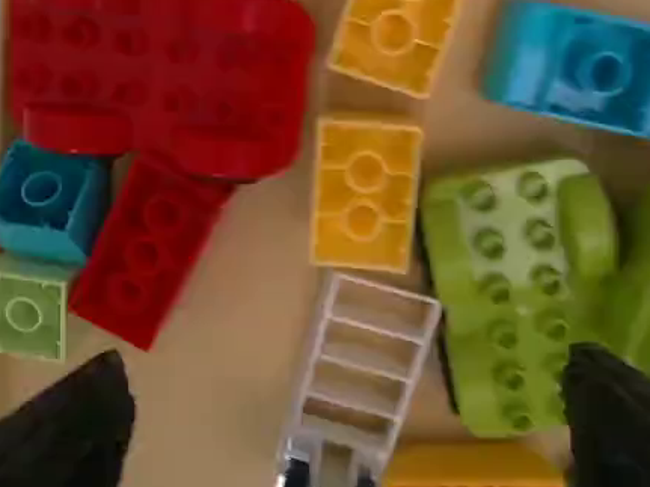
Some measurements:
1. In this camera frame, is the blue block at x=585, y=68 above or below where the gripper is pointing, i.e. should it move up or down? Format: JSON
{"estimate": "up"}
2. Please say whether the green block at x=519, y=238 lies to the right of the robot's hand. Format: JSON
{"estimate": true}
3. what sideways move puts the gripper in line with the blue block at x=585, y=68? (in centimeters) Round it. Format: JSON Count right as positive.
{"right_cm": 7}
